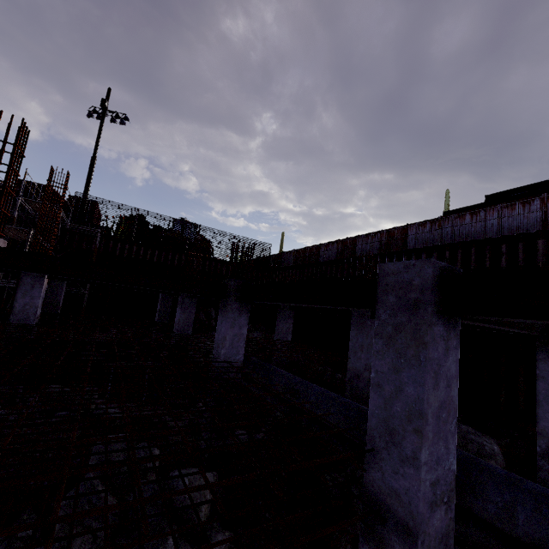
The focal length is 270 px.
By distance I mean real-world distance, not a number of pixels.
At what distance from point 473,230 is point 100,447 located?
16.5m

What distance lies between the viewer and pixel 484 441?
6.89 m

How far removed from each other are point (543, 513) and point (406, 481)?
2.14 m

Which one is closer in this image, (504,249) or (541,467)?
(541,467)

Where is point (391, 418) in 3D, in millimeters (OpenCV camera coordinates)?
(1173, 1439, 2750)

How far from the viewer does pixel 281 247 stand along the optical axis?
45.7 m

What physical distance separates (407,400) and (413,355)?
429 millimetres

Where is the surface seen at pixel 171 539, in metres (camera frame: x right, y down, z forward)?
(-1.45, 3.73, 3.85)

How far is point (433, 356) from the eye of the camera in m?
2.62

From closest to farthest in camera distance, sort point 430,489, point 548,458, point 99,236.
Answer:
point 430,489, point 548,458, point 99,236

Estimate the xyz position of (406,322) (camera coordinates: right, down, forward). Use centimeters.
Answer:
(134, 48, 279)

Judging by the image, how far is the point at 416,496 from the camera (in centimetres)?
243

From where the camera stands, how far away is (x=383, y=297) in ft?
10.1

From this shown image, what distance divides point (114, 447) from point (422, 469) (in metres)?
5.82

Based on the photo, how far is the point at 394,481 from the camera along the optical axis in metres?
2.62

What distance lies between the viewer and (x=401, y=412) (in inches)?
105

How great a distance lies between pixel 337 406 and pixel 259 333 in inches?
613

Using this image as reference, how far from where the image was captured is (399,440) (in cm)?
264

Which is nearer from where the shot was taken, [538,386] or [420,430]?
[420,430]

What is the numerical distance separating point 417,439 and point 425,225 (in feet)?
51.6

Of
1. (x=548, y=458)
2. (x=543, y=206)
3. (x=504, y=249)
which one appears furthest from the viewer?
(x=543, y=206)

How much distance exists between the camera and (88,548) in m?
3.89

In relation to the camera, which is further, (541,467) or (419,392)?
(541,467)
